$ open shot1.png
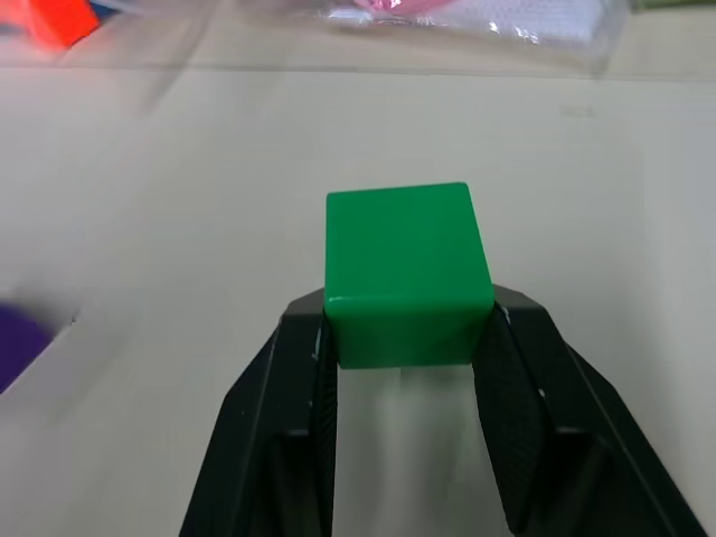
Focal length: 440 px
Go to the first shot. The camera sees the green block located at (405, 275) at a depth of 79 mm.
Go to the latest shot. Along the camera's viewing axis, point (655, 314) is 110 mm out.
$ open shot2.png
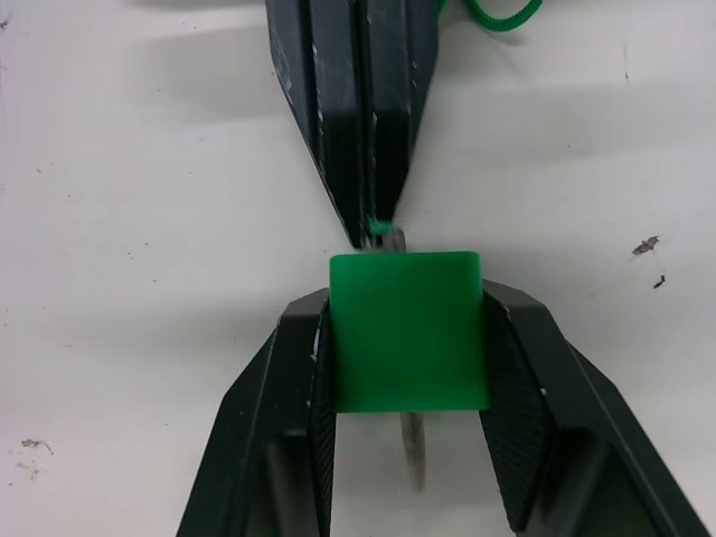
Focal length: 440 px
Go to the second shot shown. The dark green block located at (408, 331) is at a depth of 79 mm.
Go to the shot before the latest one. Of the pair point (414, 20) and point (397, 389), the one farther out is point (414, 20).
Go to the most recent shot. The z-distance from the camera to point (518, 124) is 115 mm.
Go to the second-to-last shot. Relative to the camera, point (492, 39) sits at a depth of 194 mm.
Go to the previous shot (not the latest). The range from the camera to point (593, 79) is 174 mm.
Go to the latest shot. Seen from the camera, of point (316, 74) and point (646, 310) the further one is point (646, 310).
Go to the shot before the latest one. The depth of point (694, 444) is 91 mm.
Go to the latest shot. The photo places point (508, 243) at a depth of 110 mm.
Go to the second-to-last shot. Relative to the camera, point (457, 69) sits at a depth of 191 mm.
